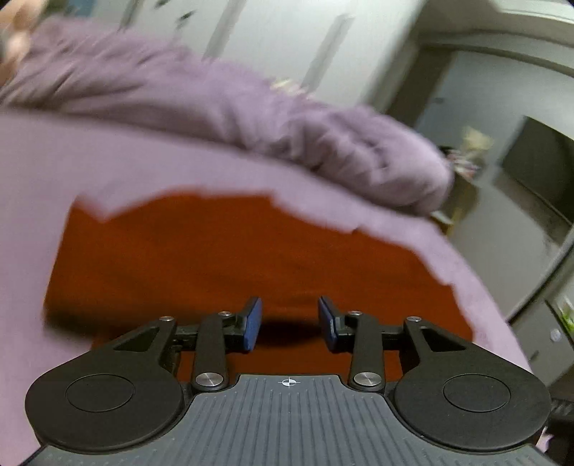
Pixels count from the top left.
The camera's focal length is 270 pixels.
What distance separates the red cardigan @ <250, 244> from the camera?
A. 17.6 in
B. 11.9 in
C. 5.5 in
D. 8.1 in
B

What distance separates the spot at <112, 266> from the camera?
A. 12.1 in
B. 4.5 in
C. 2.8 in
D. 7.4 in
D

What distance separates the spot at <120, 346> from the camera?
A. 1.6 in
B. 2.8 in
B

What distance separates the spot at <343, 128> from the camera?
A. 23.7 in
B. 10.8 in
A

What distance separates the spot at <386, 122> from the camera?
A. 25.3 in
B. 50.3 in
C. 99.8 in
A

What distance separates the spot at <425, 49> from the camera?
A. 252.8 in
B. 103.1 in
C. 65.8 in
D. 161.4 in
B

